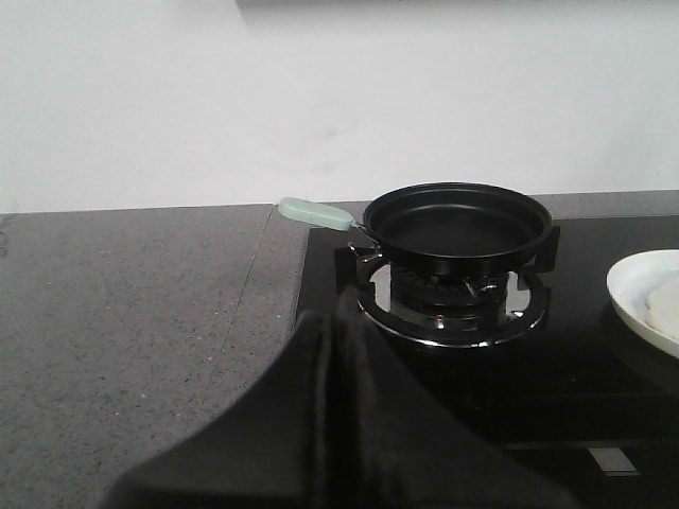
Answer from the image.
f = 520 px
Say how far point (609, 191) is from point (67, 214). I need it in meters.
Around 0.791 meters

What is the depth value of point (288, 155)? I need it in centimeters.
Around 74.4 centimeters

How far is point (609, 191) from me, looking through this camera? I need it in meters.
Around 0.762 meters

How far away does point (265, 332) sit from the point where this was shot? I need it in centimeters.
Around 47.7 centimeters

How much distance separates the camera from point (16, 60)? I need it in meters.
Around 0.684 meters

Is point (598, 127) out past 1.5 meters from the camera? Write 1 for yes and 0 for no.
0

